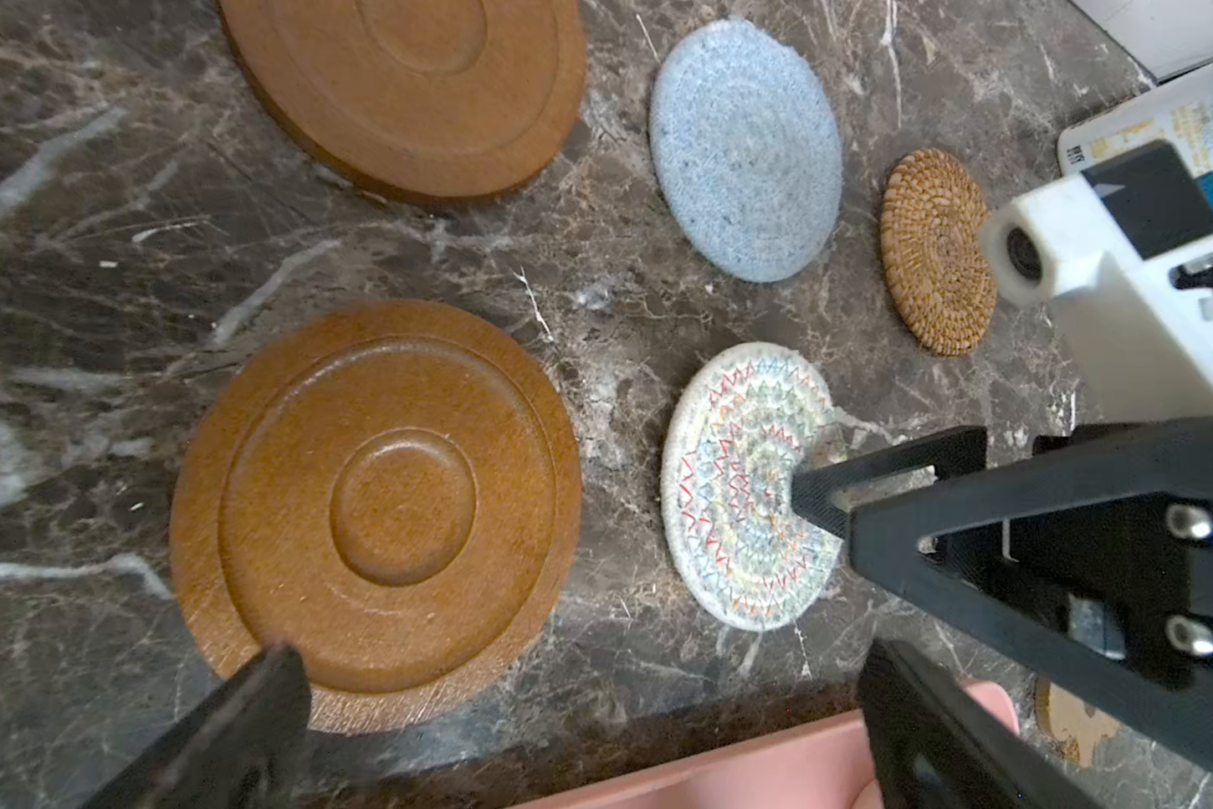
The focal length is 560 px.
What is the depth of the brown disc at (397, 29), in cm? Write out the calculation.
Actual span ≈ 10.6 cm
Edge pixels: (227, 29), (580, 29)
Apparent span = 580 − 227 = 353 px
Distance = focal length × actual span ÷ apparent span = 560 × 10.6 ÷ 353 = 16.8 cm
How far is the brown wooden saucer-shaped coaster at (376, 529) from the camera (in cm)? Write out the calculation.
Actual span ≈ 10.7 cm
Edge pixels: (207, 415), (550, 610)
Apparent span = √((550 − 207)² + (610 − 415)²) = 395 px
Distance = focal length × actual span ÷ apparent span = 560 × 10.7 ÷ 395 = 15.2 cm
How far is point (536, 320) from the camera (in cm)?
19.2
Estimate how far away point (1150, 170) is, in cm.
16.5
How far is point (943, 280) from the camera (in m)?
0.305
